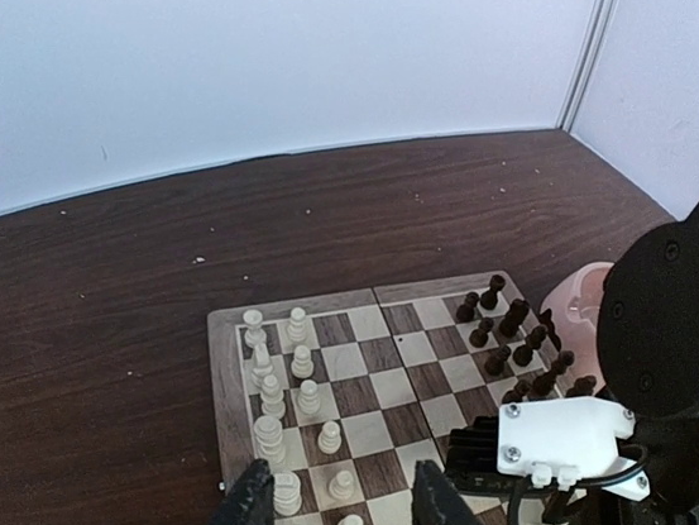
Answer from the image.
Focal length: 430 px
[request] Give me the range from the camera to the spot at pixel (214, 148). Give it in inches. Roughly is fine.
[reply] Maybe 22 in.
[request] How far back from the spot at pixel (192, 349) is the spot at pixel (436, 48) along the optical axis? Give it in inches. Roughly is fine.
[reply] Roughly 10 in.
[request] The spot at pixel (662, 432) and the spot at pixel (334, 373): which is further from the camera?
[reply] The spot at pixel (334, 373) is the more distant one.
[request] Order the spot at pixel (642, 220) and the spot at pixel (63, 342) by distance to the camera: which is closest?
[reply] The spot at pixel (63, 342).
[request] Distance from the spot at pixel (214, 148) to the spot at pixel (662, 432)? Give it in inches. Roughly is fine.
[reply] The distance is about 23 in.
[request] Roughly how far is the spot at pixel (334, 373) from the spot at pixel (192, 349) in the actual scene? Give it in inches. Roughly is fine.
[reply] ~5 in
